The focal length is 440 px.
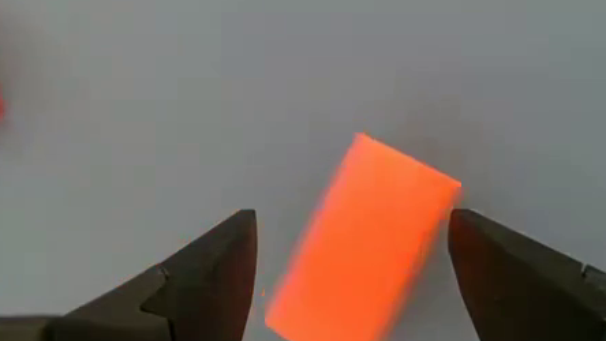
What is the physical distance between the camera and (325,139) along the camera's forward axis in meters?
0.154

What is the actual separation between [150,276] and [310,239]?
56 mm

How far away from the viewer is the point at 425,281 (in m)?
0.141

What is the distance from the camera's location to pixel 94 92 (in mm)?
188

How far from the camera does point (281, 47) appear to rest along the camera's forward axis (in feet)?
0.528

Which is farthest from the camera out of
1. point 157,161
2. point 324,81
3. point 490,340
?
point 157,161

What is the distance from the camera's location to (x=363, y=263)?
0.115 metres

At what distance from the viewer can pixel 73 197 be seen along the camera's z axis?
0.621 feet

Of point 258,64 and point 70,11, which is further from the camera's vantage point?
point 70,11

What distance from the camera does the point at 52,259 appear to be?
0.627 ft

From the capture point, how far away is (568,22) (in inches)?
5.12

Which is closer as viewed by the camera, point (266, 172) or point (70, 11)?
point (266, 172)

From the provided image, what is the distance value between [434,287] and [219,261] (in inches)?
3.42

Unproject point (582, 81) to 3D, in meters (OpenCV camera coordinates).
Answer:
(0.083, -0.027, 0.128)

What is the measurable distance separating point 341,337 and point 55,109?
0.160m

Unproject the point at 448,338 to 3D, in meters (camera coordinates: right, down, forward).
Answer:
(0.045, 0.052, 0.138)

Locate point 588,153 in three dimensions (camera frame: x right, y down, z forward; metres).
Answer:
(0.084, -0.005, 0.127)

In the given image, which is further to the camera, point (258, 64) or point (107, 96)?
point (107, 96)

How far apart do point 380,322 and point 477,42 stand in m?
0.091

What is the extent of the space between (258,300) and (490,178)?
0.089m

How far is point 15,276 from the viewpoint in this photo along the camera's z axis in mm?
198

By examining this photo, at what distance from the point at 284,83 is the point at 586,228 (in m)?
0.106

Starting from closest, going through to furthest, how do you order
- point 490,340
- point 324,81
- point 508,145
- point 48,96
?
1. point 490,340
2. point 508,145
3. point 324,81
4. point 48,96
